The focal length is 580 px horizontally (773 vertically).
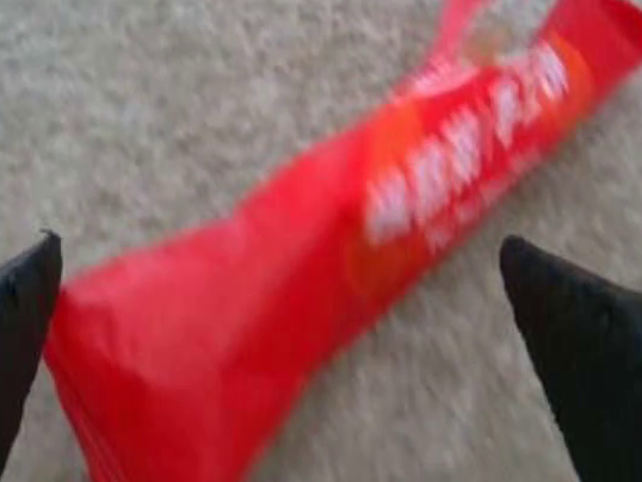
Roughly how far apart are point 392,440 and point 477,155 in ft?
0.226

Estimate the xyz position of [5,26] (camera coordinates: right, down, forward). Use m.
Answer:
(-0.129, -0.066, 0.224)

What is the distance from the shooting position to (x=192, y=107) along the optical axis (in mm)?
217

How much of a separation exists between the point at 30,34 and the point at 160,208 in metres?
0.093

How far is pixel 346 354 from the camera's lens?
0.170m

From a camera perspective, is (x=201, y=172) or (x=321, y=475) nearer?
(x=321, y=475)

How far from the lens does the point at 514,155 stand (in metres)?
0.195

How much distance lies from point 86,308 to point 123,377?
0.016m

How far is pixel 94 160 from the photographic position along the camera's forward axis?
0.194 m

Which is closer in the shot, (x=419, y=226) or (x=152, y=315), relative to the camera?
(x=152, y=315)

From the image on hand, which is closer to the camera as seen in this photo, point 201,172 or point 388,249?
point 388,249

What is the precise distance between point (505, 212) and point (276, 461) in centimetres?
11.0

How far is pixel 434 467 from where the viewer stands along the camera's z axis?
15.8cm

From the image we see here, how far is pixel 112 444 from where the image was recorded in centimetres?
12.0

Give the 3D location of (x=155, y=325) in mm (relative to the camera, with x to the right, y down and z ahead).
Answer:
(-37, 14, 125)

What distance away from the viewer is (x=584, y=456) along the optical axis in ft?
0.357

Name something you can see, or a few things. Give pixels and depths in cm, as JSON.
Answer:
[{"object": "long red wrapper", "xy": [282, 313], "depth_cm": 13.7}]

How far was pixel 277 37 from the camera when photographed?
25.2cm
